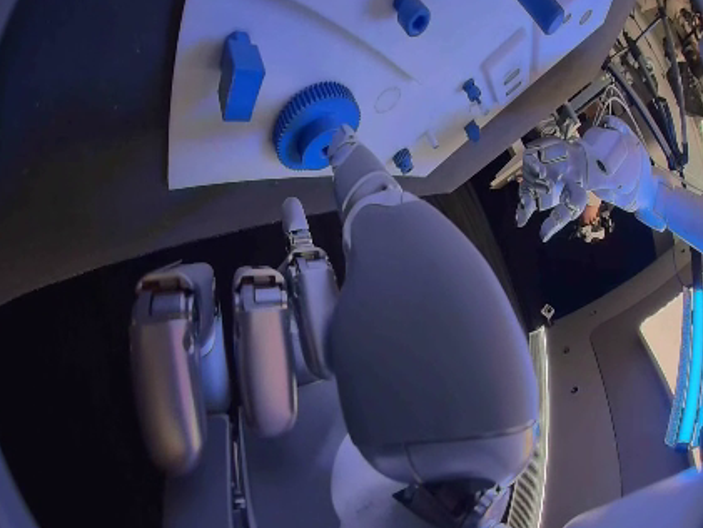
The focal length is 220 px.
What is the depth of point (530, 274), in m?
2.08
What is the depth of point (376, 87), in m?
0.14
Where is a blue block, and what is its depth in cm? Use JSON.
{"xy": [239, 76], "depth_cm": 6.5}
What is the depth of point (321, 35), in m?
0.09
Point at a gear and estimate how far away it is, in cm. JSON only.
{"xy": [313, 122], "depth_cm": 12.5}
